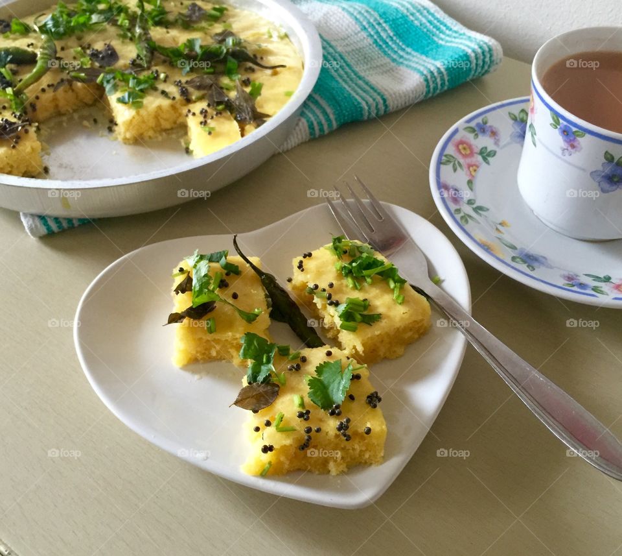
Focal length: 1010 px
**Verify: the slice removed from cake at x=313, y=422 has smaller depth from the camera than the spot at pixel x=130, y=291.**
Yep

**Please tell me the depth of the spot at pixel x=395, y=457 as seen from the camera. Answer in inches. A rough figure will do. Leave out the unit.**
14

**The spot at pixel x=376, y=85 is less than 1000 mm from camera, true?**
Yep

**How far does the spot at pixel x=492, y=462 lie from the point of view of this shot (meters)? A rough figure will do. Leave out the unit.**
0.39

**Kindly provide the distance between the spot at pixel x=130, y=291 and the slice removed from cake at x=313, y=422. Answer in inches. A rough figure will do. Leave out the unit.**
4

